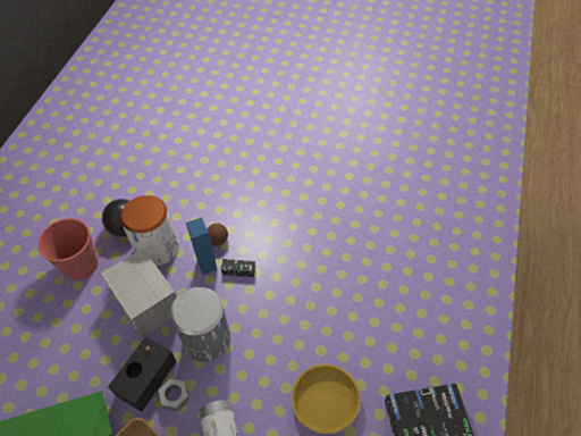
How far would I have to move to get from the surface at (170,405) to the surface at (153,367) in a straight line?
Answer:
60 millimetres
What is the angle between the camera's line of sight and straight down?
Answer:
35°
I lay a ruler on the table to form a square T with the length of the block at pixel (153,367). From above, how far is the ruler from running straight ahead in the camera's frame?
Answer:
61°
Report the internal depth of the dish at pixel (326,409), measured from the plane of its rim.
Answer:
16 millimetres
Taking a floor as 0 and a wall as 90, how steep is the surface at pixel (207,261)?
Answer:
90°
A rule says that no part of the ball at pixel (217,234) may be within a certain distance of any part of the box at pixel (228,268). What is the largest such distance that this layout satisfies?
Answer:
30 millimetres
